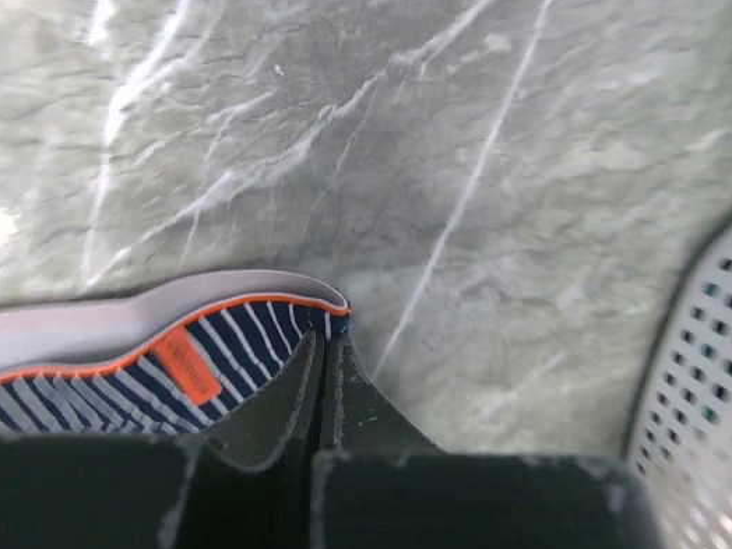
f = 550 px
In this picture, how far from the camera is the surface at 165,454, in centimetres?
3.3 centimetres
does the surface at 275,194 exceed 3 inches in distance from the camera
yes
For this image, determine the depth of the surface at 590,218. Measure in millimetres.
207 millimetres
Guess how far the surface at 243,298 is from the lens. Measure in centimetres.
16.7 centimetres
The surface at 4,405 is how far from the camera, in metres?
0.157 metres
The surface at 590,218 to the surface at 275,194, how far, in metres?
0.120 metres
